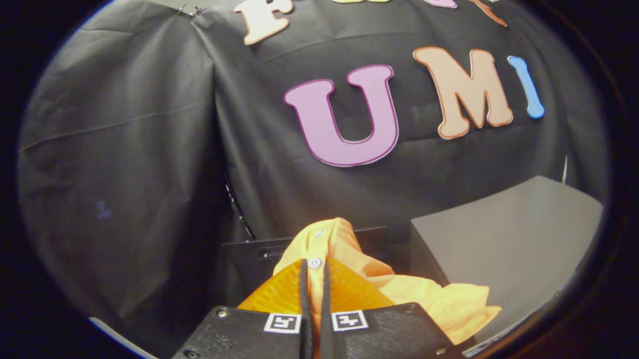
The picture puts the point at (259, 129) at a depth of 59 cm.
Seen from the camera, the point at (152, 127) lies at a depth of 32 cm.
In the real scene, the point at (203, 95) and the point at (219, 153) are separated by 21 cm, point to point.
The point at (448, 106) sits 42 cm from the camera.
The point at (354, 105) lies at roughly 50 cm from the camera.
